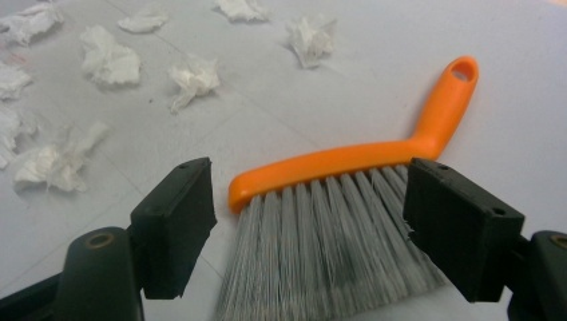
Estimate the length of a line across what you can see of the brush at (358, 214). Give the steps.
Real size ≈ 7.6 cm
Opposite edges: (325, 151), (402, 297)
Size in the image = √((402 − 325)² + (297 − 151)²) = 165 px
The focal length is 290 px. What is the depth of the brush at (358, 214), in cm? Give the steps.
Depth = focal length × real size / size in the image = 290 × 7.6 / 165 = 13.4 cm
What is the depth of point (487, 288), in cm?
6.9
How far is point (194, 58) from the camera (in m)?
0.210
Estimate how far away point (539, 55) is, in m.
0.240
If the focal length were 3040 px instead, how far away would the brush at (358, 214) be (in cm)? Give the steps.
Depth = focal length × real size / size in the image = 3040 × 7.6 / 165 = 140.0 cm
